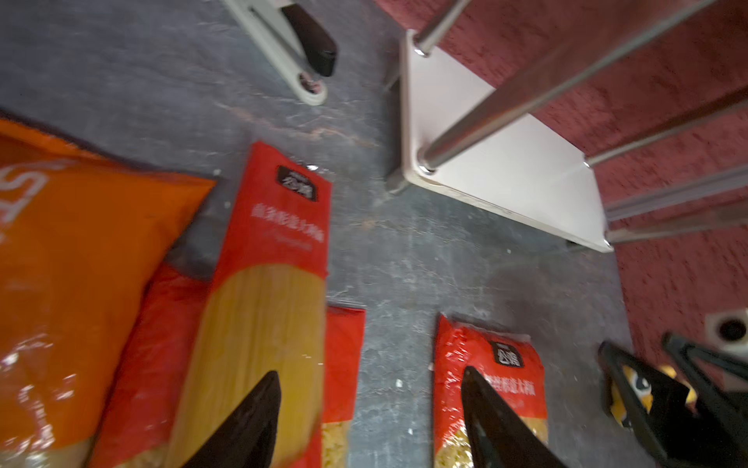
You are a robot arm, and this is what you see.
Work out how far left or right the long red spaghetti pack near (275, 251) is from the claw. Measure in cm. Looks like 6.8 centimetres left.
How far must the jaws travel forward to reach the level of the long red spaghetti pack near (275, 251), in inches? 4.2 inches forward.
